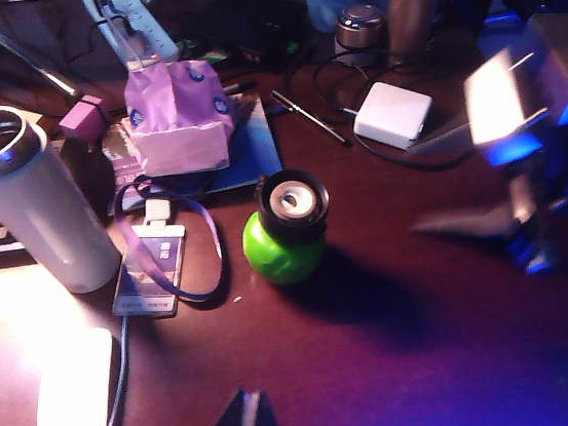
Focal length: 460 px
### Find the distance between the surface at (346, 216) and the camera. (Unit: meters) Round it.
About 0.53 meters

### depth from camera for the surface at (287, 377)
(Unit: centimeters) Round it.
About 43 centimeters

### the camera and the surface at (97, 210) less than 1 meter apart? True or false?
True

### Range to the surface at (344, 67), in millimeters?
About 684 millimeters

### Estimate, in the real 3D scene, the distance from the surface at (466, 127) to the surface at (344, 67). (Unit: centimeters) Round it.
About 34 centimeters

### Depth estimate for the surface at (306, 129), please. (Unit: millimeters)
About 611 millimeters

